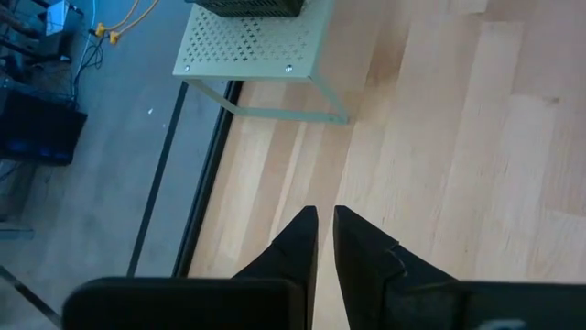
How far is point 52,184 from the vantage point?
94.53 inches

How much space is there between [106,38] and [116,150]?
3.685ft

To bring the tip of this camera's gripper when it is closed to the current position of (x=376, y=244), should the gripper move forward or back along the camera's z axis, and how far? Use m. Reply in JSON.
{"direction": "back", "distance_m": 0.035}

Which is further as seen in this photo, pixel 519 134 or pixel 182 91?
pixel 182 91

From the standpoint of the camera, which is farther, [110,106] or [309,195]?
[110,106]

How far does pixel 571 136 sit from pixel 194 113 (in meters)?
1.763

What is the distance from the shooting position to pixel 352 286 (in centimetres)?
8.0

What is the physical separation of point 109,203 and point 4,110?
93.5 cm

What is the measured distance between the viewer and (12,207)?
8.116 ft

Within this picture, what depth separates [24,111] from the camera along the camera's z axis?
81.18 inches

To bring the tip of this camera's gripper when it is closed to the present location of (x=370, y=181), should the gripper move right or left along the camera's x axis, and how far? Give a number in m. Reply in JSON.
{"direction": "right", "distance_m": 0.096}

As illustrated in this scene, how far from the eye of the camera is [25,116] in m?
2.065

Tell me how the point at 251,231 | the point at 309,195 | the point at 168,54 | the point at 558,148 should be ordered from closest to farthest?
1. the point at 558,148
2. the point at 309,195
3. the point at 251,231
4. the point at 168,54

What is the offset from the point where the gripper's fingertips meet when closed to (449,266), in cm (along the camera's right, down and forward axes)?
(17.6, 10.0, 24.7)

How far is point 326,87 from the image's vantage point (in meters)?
0.362

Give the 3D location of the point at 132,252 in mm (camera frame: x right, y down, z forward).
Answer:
(-1005, 520, 1809)

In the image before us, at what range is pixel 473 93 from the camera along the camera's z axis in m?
0.382

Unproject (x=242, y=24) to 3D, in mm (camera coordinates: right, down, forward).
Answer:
(-70, -187, 385)

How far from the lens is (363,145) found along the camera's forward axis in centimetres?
43.6

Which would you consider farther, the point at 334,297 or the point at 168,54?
the point at 168,54

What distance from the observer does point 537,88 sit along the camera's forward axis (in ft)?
1.152

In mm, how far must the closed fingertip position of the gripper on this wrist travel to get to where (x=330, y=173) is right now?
343

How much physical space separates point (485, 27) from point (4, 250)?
142.29 inches

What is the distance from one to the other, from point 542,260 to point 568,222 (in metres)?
0.049

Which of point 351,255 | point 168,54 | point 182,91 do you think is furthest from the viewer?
point 168,54

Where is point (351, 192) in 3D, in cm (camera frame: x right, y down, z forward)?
(8.0, 3.6, 43.0)

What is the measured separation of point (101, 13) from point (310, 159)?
3121 mm
